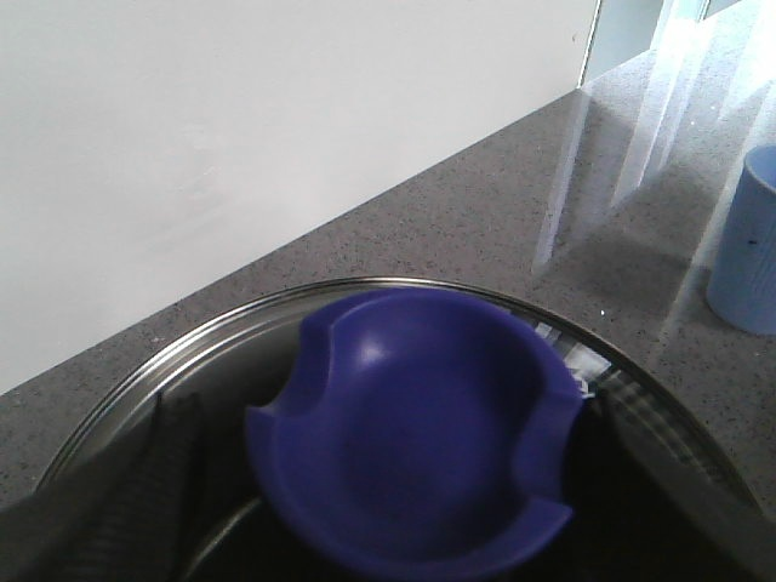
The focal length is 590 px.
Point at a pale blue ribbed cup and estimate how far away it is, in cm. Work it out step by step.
Position in the image: (742, 285)
Edge pixels: (741, 176), (741, 327)
Size in the image = 327 - 176 = 151 px
Actual size ~ 9.7 cm
Distance = focal length * actual size / size in the image = 590 * 9.7 / 151 = 37.9 cm
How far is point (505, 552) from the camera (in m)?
0.10
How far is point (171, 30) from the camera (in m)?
0.32
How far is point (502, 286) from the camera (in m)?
0.42
